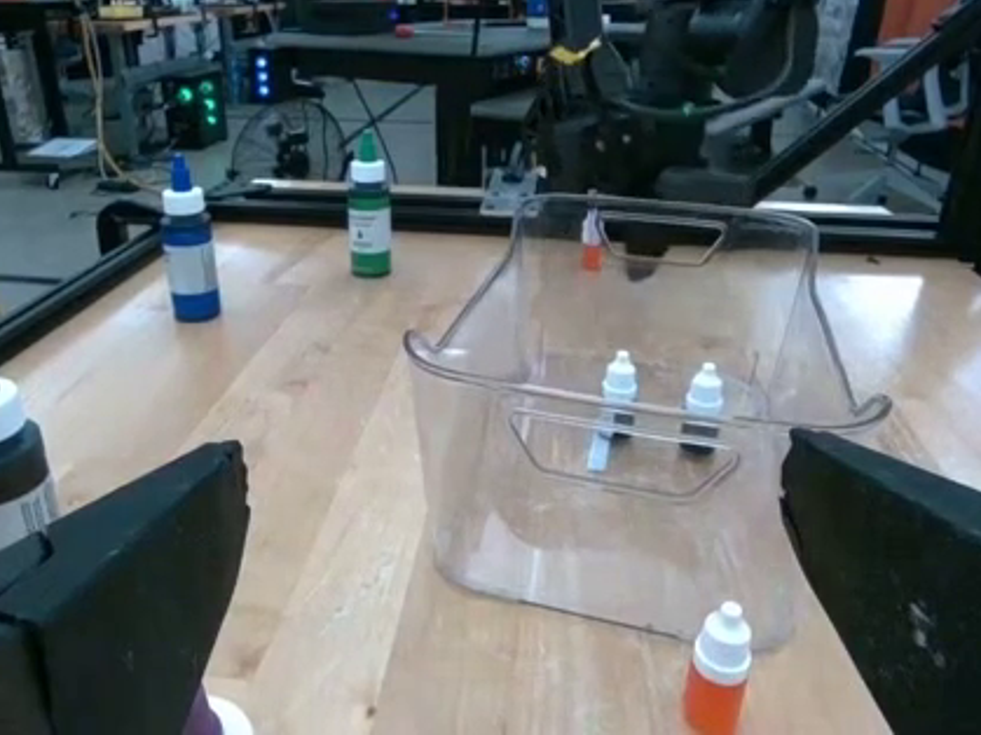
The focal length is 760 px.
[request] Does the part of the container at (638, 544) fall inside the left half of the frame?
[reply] no
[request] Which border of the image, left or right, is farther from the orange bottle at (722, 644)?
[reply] left
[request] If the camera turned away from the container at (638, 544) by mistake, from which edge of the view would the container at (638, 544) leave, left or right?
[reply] right
